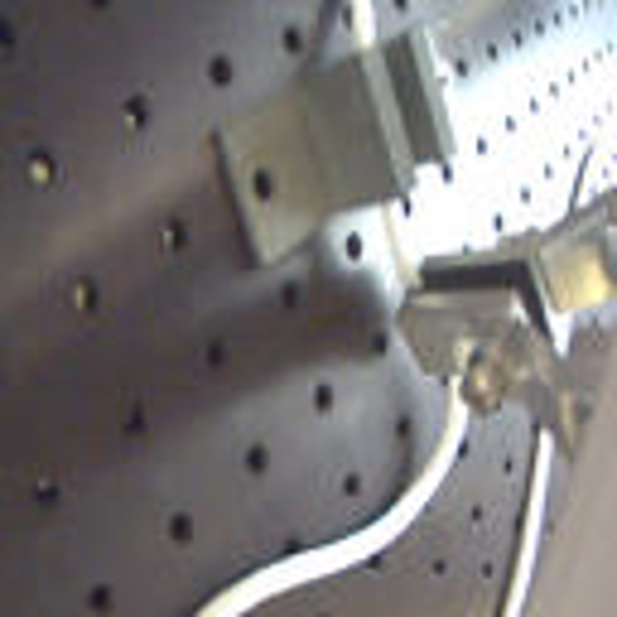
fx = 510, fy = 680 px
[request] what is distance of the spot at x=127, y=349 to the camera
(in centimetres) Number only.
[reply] 11.5
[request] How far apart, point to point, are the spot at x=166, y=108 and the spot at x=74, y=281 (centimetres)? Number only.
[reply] 3.9
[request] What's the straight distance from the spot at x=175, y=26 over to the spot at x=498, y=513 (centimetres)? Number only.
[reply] 18.9
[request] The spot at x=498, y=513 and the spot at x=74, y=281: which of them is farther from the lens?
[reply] spot at x=498, y=513
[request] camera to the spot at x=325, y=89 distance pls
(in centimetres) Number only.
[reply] 12.9
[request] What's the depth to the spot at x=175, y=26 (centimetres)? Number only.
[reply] 11.8
